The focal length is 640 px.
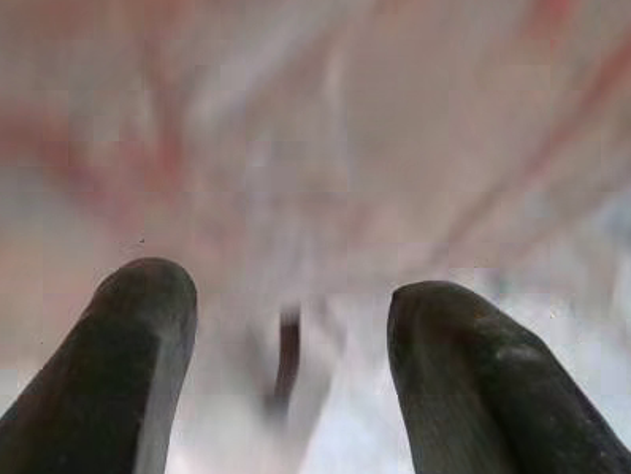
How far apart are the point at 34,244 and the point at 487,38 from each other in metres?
0.220

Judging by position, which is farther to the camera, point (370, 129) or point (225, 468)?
point (225, 468)

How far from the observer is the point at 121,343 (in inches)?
2.70

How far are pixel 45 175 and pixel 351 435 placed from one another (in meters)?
0.599

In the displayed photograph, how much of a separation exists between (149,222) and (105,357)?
0.828 feet

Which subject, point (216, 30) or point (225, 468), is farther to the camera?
point (225, 468)

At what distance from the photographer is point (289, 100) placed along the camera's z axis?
0.256 meters

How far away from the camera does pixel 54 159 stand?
9.30 inches

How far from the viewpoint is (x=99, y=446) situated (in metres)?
0.055

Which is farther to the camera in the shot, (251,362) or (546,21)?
(251,362)

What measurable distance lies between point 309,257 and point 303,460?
0.382 meters

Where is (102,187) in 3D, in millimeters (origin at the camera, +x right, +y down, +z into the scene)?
(-91, -21, 265)

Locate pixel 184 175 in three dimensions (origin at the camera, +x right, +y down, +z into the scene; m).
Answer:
(-0.058, -0.027, 0.279)

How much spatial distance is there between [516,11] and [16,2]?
18.4 centimetres

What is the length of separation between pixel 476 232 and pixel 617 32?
22.7 cm

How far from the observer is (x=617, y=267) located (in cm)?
99.1

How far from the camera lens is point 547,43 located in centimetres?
29.2

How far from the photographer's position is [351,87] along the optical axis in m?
0.263

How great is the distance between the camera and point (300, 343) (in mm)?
779

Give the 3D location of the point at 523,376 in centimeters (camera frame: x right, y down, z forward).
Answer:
(2.2, 1.5, 7.1)

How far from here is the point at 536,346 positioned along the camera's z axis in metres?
0.077

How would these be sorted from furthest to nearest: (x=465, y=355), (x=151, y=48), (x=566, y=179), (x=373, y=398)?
(x=373, y=398) → (x=566, y=179) → (x=151, y=48) → (x=465, y=355)

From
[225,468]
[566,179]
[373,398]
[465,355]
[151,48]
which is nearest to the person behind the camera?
[465,355]
